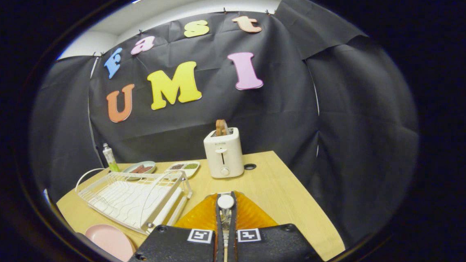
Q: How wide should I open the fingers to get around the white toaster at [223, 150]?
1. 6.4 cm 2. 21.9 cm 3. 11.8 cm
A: 3. 11.8 cm
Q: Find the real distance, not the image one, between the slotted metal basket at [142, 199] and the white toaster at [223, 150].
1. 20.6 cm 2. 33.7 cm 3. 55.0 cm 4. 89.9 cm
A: 2. 33.7 cm
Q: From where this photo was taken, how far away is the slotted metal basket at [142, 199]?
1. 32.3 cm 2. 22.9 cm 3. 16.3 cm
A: 1. 32.3 cm
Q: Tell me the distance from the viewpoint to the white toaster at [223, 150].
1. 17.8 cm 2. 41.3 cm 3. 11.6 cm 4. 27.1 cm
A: 2. 41.3 cm
